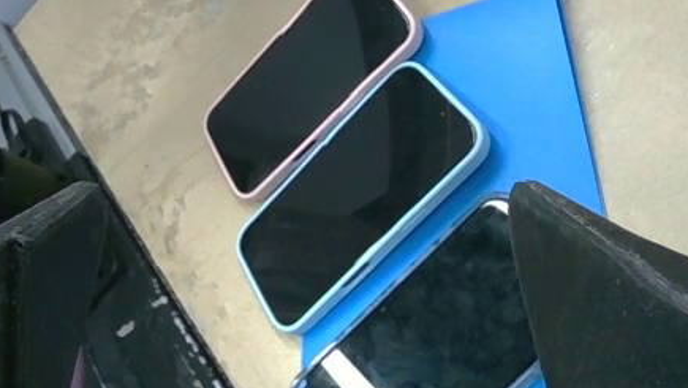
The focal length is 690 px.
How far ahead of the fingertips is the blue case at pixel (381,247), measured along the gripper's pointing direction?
3.3 in.

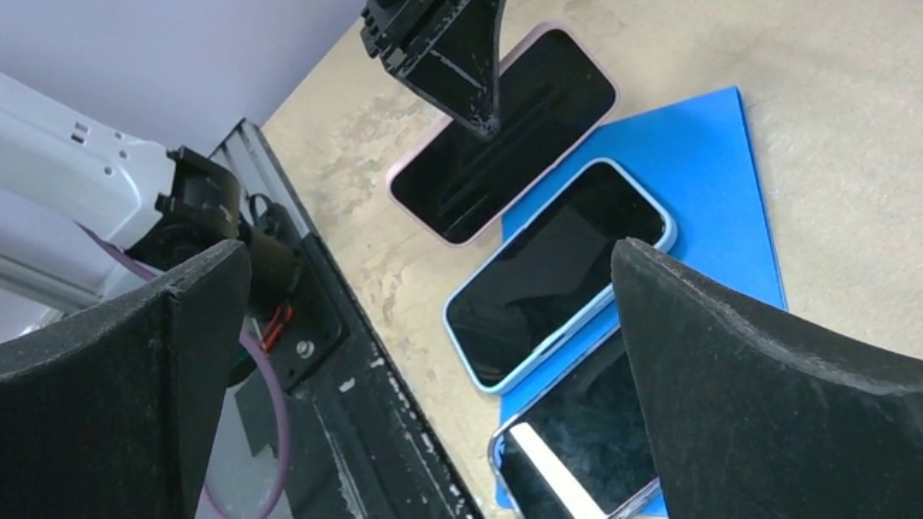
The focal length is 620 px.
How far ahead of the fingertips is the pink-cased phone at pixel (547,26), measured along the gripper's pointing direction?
8.7 in.

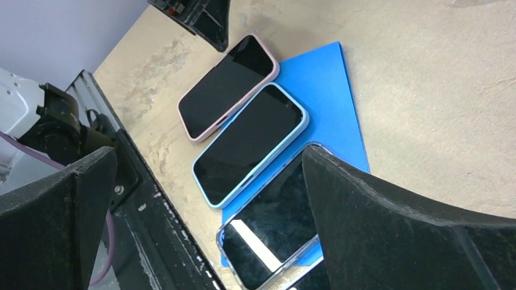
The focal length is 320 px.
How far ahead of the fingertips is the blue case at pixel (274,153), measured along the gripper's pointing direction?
3.9 in.

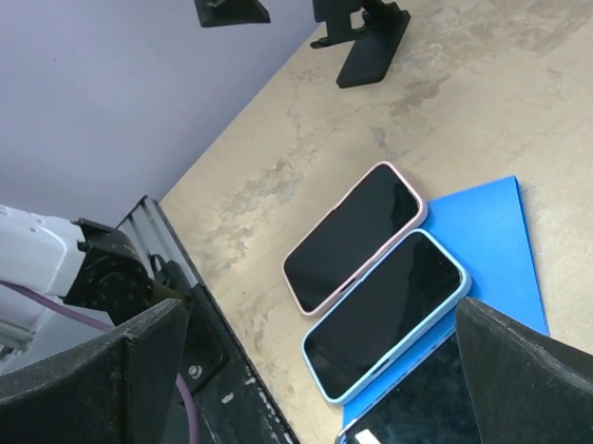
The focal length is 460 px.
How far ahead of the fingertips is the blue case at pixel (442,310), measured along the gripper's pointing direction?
4.0 in.

